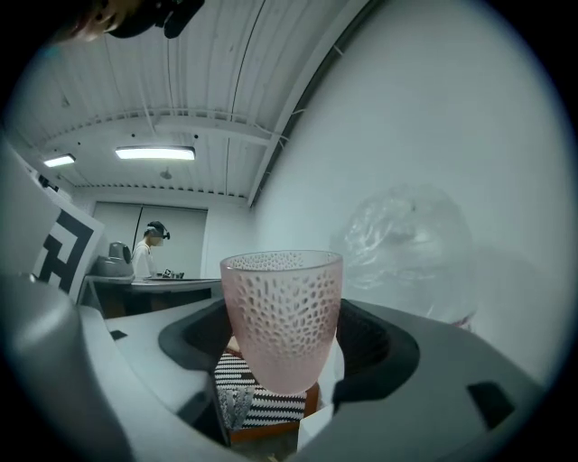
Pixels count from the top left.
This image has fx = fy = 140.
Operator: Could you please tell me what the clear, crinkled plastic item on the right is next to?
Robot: The plain wall
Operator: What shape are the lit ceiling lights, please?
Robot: Long and rectangular
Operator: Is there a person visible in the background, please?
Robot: Yes, there is a person in the background on the left.
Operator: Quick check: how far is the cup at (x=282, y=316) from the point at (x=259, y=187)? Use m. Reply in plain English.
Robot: Straight line: 2.64 metres.
